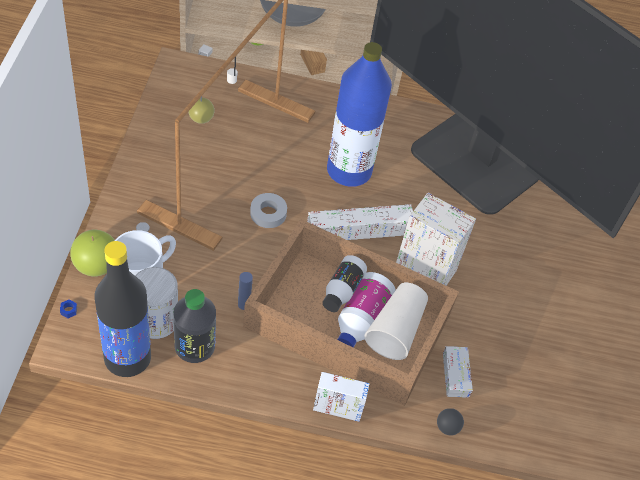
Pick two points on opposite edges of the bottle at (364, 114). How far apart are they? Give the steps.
Real span ≈ 8.4 cm
Endpoints: (336, 109), (383, 118)
Span in the image = sqrt((383 - 336)^2 + (118 - 109)^2) = 48 px
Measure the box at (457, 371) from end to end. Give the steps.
Real span ≈ 8.4 cm
Endpoints: (455, 347), (460, 396)
Span in the image = sqrt((460 - 455)^2 + (396 - 347)^2) = 49 px
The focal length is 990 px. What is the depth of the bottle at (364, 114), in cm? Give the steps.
Distance = focal length * real span / span in the image = 990 * 8.4 / 48 = 173.2 cm
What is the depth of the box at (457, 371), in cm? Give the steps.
Distance = focal length * real span / span in the image = 990 * 8.4 / 49 = 169.7 cm
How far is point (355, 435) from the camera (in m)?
1.57
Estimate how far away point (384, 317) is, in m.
1.59
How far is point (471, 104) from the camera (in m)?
1.84
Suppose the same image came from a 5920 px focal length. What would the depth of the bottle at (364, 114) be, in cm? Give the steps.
Distance = focal length * real span / span in the image = 5920 * 8.4 / 48 = 1036.0 cm
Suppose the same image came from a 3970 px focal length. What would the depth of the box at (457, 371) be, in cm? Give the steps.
Distance = focal length * real span / span in the image = 3970 * 8.4 / 49 = 680.6 cm
